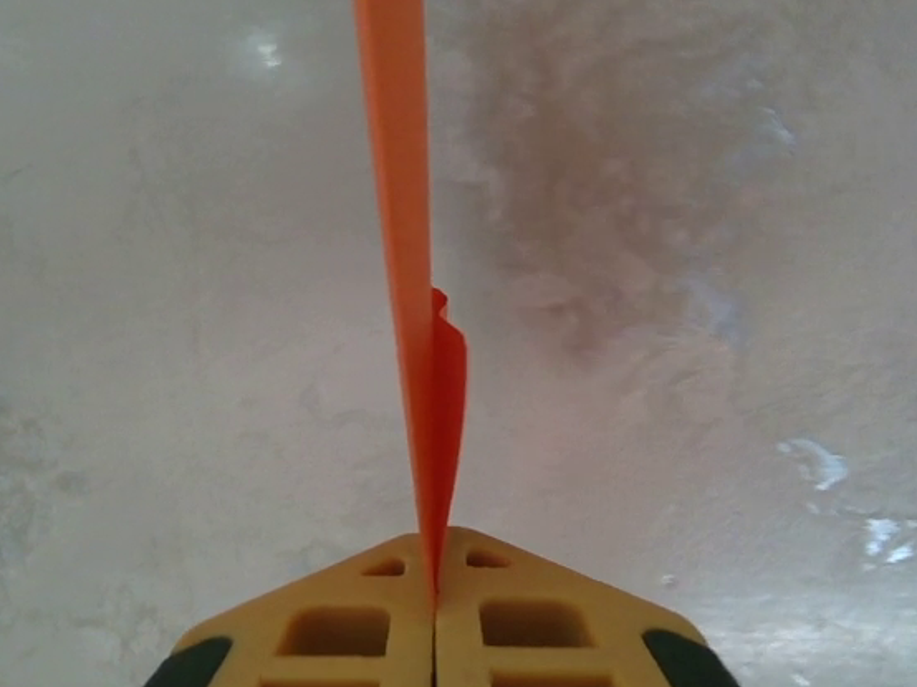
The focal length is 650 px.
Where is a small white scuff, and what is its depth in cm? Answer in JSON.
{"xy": [825, 469], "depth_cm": 15.1}
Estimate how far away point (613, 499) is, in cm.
17.4
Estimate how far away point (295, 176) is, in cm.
20.8
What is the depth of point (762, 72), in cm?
14.8
